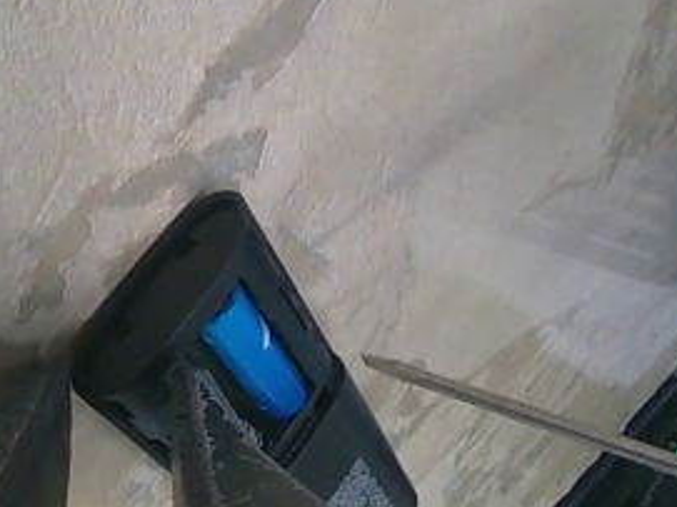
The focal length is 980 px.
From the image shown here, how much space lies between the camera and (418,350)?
26.0cm

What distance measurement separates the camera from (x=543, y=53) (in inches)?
9.25

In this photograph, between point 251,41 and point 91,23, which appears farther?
point 251,41

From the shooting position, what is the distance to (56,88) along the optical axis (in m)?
0.121

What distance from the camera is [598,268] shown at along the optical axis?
353 mm

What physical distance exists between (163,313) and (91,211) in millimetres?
21

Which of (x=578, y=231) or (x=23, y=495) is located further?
(x=578, y=231)

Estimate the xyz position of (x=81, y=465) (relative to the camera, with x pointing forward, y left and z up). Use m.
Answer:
(0.165, 0.044, -0.037)

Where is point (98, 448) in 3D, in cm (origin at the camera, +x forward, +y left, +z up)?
(16.6, 4.2, -3.4)

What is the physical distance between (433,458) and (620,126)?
114mm

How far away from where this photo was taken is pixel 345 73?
0.173 meters

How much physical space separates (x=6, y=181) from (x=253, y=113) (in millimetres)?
48

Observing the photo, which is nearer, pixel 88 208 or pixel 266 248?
pixel 88 208

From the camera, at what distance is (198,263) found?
15.1cm

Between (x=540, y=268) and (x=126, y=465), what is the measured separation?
166 millimetres

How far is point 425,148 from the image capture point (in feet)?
0.690

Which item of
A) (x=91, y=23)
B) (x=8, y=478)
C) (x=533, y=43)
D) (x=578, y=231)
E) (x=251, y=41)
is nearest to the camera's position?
(x=8, y=478)

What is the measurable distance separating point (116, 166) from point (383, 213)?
0.271 ft

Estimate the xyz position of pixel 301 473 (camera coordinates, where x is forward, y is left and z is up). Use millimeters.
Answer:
(183, 7, -41)

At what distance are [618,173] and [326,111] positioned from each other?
6.73 inches

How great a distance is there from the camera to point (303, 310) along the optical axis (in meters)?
0.170

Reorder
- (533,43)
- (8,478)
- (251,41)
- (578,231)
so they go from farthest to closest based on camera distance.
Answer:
(578,231), (533,43), (251,41), (8,478)

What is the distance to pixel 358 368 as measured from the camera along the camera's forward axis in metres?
0.236
